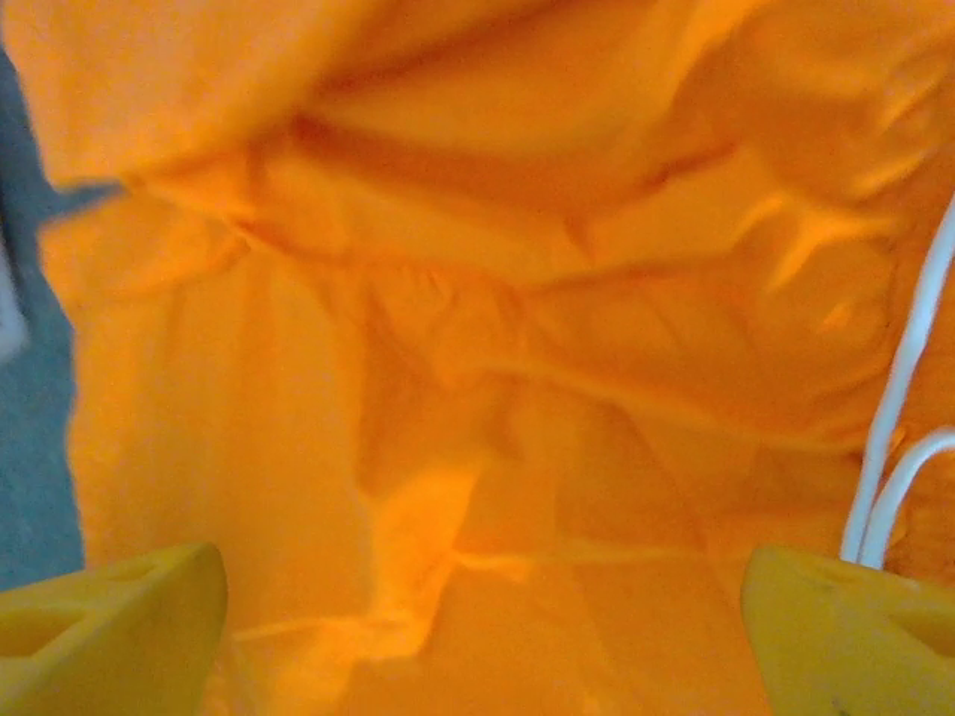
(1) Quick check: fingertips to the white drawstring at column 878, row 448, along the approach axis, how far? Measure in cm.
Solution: 6.1
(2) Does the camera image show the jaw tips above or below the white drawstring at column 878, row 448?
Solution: below
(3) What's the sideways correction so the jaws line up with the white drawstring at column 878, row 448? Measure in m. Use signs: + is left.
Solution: -0.107
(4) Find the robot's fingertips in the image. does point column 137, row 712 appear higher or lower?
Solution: lower
